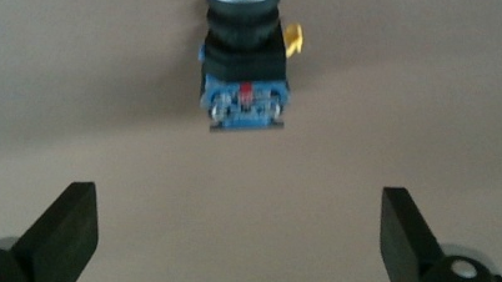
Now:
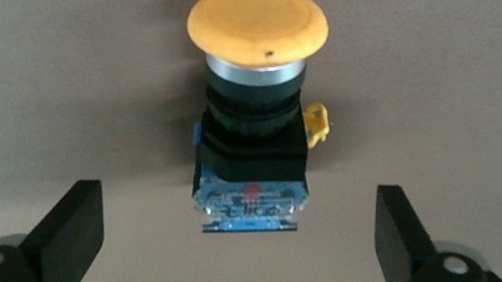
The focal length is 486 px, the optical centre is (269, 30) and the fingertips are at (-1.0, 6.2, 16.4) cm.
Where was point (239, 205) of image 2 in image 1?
[236, 105]
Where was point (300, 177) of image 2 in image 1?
[282, 77]
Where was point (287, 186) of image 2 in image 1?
[273, 86]
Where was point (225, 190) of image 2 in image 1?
[225, 90]
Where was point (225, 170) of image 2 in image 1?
[223, 73]
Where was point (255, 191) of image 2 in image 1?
[248, 91]
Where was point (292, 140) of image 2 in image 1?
[274, 48]
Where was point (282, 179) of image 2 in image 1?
[269, 78]
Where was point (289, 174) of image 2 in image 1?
[273, 74]
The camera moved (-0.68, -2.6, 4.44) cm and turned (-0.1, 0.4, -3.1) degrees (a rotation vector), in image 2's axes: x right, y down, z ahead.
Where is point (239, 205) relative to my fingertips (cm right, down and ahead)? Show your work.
In image 1: (236, 105)
Lens distortion: small
Corrected for the turn = (236, 105) rotated by (0.1, -0.4, 3.1) degrees = (229, 102)
Disparity in y = 102 − 205 = -103 px
Pixels from centre = 102 − 30 = 72 px
Depth = (focal length × move down − pixels from centre × move ahead) ÷ disparity = (486 × (-2.6) − 72 × 4.44) ÷ (-103) = (-1263.6 − 319.68) ÷ (-103) = -1583.28 ÷ (-103) = 15.4 cm
Right of the camera = (x − centre x) × depth ÷ focal length = (239 − 269) × 15.4 ÷ 486 = -1.0 cm
Down from the camera = (y − centre y) × depth ÷ focal length = (205 − 30) × 15.4 ÷ 486 = 5.5 cm
Offset = (right, down, depth) − fingertips = (-1.0, 5.5, 15.4) − (-1.0, 6.2, 16.4) = (0.0, -0.7, -1.0) cm
Between the fingers? yes
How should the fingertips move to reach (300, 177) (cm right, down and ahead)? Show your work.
In image 1: (282, 77)
Lens distortion: small
Corrected for the turn = (282, 77) rotated by (0.1, -0.4, 3.1) degrees = (276, 77)
Disparity in y = 77 − 177 = -100 px
Pixels from centre = 77 − 30 = 47 px
Depth = (focal length × move down − pixels from centre × move ahead) ÷ disparity = (486 × (-2.6) − 47 × 4.44) ÷ (-100) = (-1263.6 − 208.68) ÷ (-100) = -1472.28 ÷ (-100) = 14.7 cm
Right of the camera = (x − centre x) × depth ÷ focal length = (300 − 269) × 14.7 ÷ 486 = 0.9 cm
Down from the camera = (y − centre y) × depth ÷ focal length = (177 − 30) × 14.7 ÷ 486 = 4.4 cm
Offset = (right, down, depth) − fingertips = (0.9, 4.4, 14.7) − (-1.0, 6.2, 16.4) = (1.9, -1.8, -1.7) cm
Between the fingers? no
